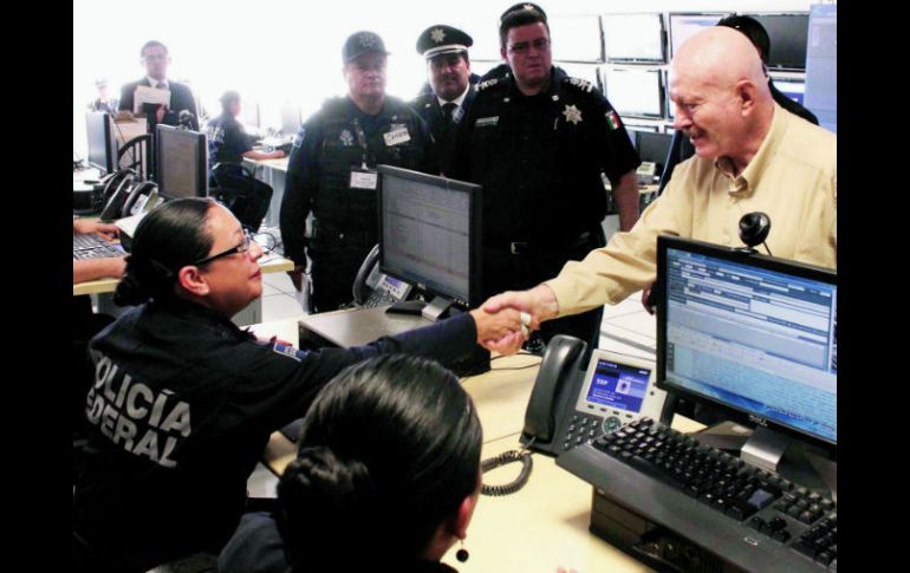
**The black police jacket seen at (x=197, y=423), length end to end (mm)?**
Judging from the image, the black police jacket seen at (x=197, y=423) is about 732 mm long.

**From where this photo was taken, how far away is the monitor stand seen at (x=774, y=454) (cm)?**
The monitor stand seen at (x=774, y=454) is at a depth of 202.7 cm.

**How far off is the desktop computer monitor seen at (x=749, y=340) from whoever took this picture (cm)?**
The distance from the camera to the desktop computer monitor seen at (x=749, y=340) is 203.5 cm.

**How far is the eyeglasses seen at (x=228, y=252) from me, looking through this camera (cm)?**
The depth of the eyeglasses seen at (x=228, y=252) is 228.2 cm.

